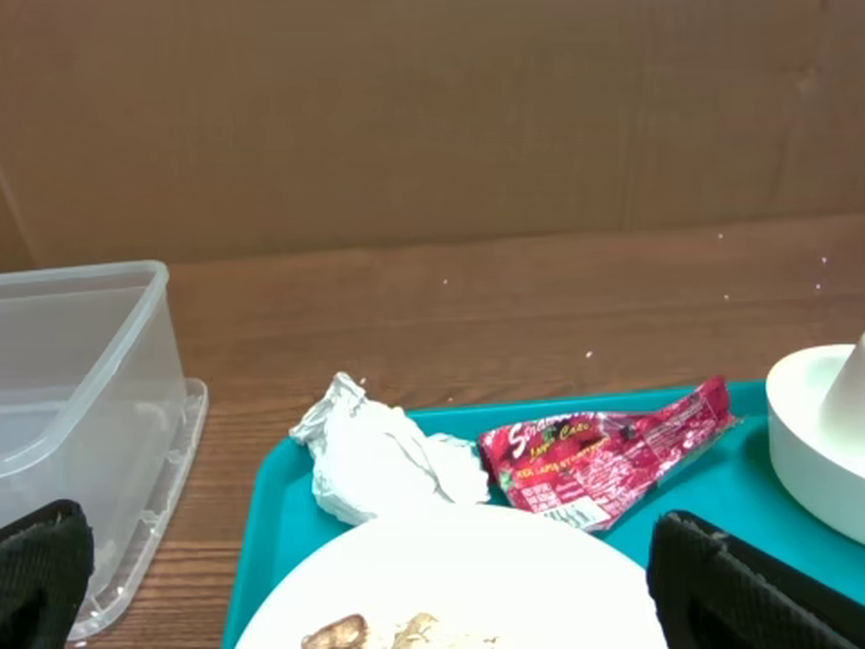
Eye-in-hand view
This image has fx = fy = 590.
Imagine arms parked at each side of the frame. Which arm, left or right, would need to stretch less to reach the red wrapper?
right

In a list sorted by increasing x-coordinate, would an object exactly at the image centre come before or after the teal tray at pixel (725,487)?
before

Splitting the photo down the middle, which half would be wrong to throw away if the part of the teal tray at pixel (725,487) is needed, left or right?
right

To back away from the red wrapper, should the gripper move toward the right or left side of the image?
left

